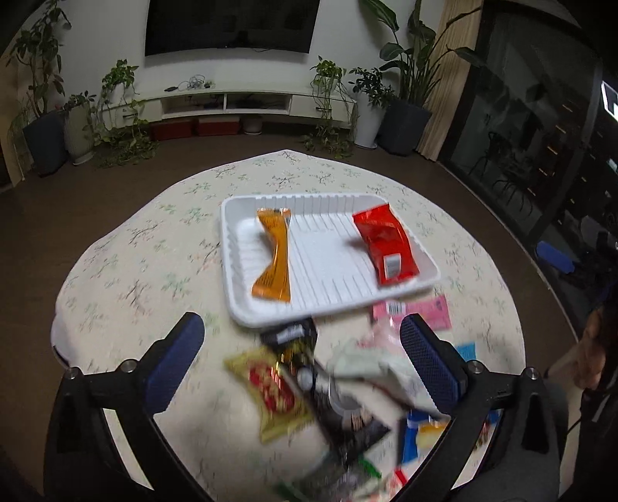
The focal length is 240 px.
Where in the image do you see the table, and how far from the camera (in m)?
[154,239], 0.293 m

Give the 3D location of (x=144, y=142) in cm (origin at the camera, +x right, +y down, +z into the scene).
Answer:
(-118.3, -79.6, 138.5)

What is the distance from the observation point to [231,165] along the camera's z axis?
469 millimetres

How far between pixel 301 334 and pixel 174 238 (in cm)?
22.0

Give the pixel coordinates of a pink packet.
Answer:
(417,308)

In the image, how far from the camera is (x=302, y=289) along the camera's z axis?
281 mm

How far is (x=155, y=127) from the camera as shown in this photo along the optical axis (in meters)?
1.464

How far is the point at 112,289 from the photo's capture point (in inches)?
8.80

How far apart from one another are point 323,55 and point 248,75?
0.663 meters

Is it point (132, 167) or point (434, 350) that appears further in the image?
point (132, 167)

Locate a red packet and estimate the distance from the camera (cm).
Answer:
(386, 243), 31.3 cm

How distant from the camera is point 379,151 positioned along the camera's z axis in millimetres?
2036

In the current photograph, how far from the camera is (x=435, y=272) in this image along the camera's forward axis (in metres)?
0.300

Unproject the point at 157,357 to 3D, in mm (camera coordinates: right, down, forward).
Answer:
(-50, 38, 65)

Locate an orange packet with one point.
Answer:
(272, 259)

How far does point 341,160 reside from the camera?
5.554 ft

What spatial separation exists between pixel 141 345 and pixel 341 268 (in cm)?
26.4

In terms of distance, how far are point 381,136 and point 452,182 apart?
87.7 cm

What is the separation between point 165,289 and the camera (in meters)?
0.245

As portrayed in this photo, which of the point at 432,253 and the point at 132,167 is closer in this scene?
the point at 432,253

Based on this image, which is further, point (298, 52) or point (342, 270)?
point (298, 52)

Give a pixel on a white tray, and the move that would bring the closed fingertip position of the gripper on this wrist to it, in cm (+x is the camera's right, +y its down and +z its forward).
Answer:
(332, 251), offset (4.5, -3.0, 20.6)
